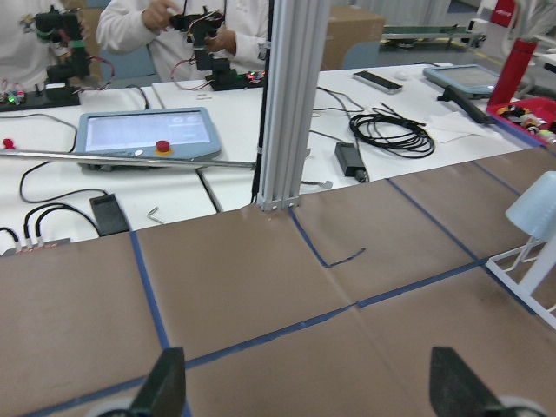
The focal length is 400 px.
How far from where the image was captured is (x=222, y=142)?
95.7 cm

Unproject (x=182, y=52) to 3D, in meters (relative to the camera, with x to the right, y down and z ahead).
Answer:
(-0.307, -0.498, 1.273)

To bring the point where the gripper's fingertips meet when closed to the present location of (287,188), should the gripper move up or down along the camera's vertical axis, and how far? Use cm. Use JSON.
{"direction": "up", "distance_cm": 9.3}

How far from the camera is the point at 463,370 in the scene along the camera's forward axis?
0.410 feet

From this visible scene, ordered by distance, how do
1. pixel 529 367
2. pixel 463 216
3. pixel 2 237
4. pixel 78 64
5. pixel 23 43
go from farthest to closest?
pixel 23 43
pixel 78 64
pixel 463 216
pixel 2 237
pixel 529 367

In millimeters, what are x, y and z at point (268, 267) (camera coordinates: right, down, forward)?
(-17, 82, 577)

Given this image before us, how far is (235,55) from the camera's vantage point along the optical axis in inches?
54.55

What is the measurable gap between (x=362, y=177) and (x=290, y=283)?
0.41 metres

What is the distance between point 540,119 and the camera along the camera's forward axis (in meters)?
1.21

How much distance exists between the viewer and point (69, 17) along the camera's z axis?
3.119ft

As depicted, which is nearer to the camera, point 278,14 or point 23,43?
point 278,14

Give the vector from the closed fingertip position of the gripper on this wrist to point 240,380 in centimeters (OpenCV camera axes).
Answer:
(-5.7, 13.2, 28.6)

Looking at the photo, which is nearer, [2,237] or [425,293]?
[425,293]

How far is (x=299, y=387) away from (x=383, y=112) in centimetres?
92.3

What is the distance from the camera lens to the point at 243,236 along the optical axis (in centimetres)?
61.6

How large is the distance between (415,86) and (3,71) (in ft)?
4.21

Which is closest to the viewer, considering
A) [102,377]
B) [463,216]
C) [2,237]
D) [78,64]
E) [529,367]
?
[102,377]

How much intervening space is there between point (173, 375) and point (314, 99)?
47.9cm

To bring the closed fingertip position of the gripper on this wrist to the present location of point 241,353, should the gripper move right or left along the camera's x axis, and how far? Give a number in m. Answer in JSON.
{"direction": "left", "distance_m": 0.058}

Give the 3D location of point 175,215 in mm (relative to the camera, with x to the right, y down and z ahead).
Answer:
(-193, 10, 739)

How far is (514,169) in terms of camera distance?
0.88 metres

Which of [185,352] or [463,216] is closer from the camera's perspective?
[185,352]

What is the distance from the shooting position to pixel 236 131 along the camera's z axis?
1.01m

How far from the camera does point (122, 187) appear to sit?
783mm

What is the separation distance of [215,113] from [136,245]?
57.9 cm

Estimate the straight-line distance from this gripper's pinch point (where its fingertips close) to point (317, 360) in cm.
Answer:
33.9

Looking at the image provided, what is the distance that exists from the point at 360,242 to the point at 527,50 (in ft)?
3.12
